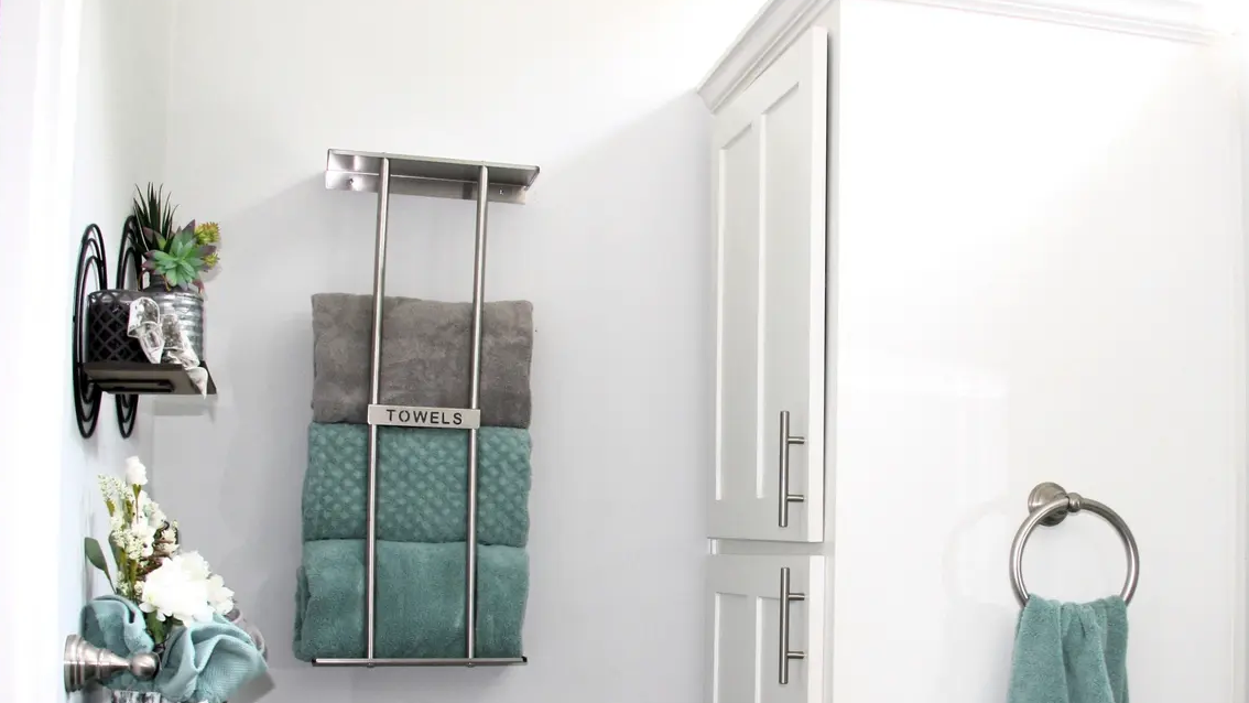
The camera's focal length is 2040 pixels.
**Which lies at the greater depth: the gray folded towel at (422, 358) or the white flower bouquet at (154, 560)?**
The gray folded towel.

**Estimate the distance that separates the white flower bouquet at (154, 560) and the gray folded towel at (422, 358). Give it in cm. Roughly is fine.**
Roughly 72 cm.

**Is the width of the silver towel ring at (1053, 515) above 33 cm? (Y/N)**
N.

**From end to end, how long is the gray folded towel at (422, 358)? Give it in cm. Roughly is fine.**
Roughly 35 cm.

